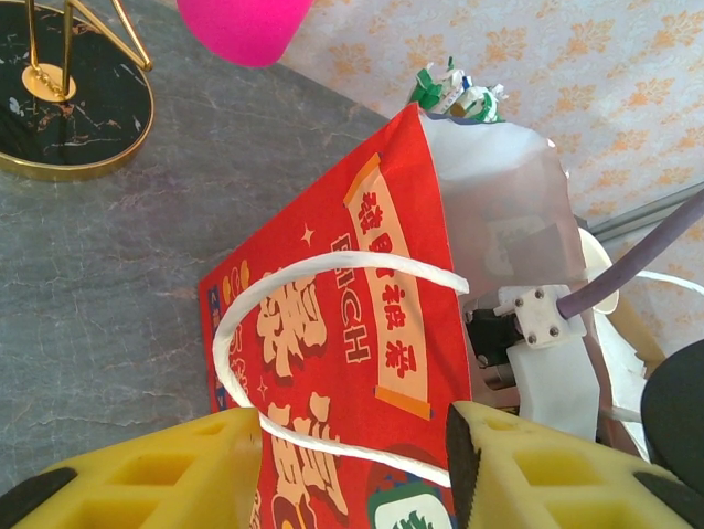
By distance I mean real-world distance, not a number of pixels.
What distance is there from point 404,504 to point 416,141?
0.14m

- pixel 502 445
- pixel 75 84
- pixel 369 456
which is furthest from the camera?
pixel 75 84

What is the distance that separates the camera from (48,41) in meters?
0.35

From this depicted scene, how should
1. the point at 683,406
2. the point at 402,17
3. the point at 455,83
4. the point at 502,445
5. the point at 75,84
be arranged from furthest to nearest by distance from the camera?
the point at 402,17
the point at 75,84
the point at 455,83
the point at 683,406
the point at 502,445

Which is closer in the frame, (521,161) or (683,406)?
(683,406)

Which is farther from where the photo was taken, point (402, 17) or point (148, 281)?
point (402, 17)

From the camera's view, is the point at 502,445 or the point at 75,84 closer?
the point at 502,445

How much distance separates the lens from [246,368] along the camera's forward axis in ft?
0.91

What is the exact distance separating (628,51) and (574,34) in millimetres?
77

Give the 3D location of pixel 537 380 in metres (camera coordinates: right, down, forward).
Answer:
(0.071, 0.044, 0.165)

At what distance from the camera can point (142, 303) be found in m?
0.34

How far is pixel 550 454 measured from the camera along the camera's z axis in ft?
0.23

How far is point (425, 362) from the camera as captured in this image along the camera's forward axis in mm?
157

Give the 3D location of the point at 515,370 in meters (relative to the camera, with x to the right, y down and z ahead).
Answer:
(0.063, 0.041, 0.167)

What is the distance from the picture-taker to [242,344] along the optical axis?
0.28m

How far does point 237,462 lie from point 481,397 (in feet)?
0.41

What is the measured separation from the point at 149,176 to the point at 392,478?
13.05 inches

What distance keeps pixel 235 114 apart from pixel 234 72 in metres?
0.06

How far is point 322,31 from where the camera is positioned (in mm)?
509

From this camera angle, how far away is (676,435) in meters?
0.09

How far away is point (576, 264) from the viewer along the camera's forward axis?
0.22 m

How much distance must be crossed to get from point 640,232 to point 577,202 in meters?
0.14

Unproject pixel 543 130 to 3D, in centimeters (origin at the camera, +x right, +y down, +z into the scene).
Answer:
(28.5, -19.9, 64.7)
